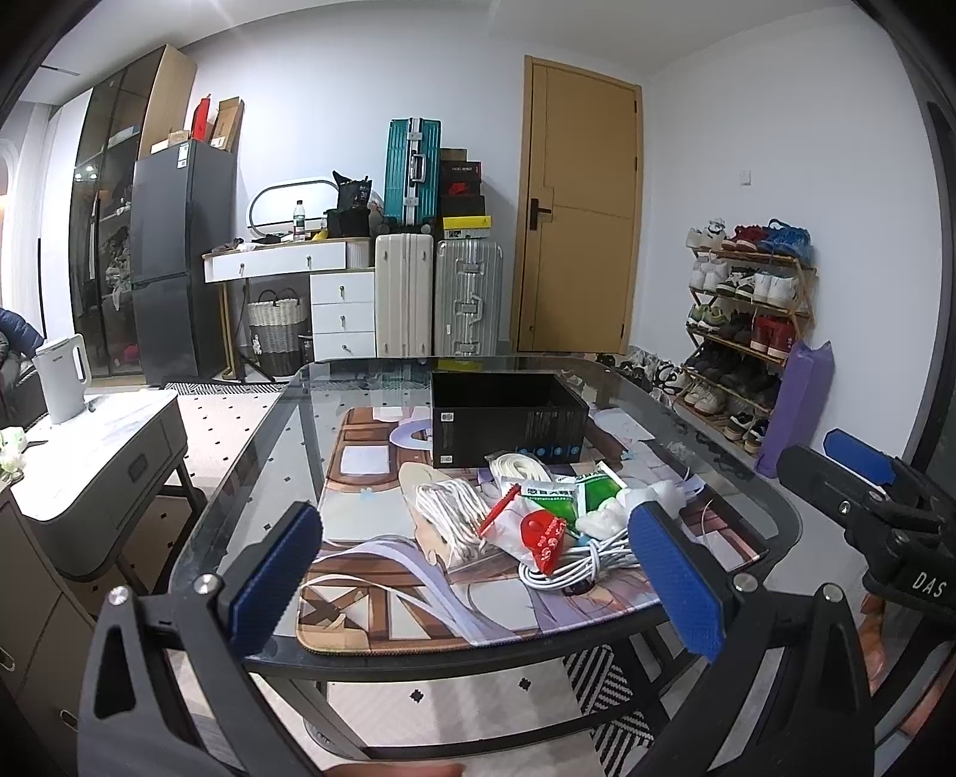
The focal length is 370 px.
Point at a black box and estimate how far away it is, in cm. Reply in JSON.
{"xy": [483, 413], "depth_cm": 38.3}
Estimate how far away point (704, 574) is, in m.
0.066
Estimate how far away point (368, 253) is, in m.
1.729
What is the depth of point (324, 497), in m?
0.336
